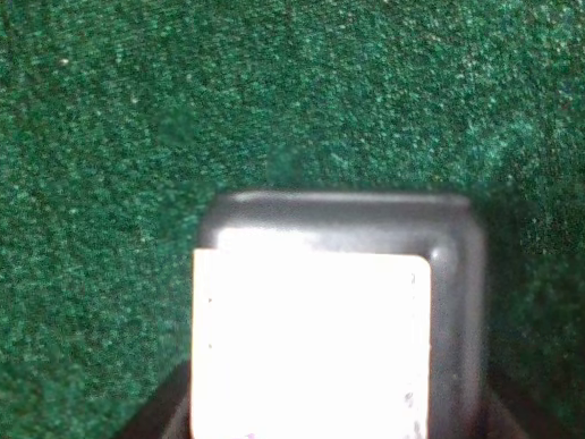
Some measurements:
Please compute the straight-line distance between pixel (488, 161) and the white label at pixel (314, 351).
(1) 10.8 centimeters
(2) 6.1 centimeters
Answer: (2)
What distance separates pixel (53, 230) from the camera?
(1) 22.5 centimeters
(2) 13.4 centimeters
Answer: (2)
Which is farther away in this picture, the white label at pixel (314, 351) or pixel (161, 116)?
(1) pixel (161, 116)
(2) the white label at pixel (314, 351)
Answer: (1)
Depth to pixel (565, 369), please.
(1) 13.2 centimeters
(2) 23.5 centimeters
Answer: (1)
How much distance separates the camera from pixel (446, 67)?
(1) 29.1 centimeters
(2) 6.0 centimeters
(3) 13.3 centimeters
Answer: (3)
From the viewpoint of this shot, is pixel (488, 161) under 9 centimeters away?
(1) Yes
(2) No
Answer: (2)
